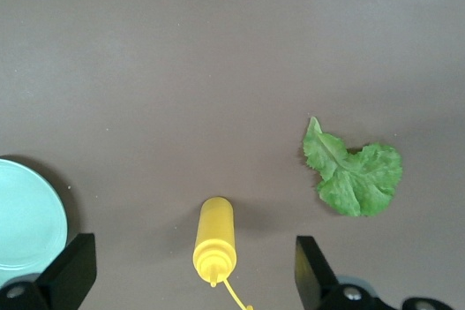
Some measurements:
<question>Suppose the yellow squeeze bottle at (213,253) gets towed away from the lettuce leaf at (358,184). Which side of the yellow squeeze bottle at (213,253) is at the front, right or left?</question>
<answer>left</answer>
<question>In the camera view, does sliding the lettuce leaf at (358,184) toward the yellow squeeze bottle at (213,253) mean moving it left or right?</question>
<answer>left</answer>
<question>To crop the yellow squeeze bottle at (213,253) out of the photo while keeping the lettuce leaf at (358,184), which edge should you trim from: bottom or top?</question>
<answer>bottom</answer>
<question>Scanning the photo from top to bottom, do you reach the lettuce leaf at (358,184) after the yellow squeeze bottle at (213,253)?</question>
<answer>no</answer>
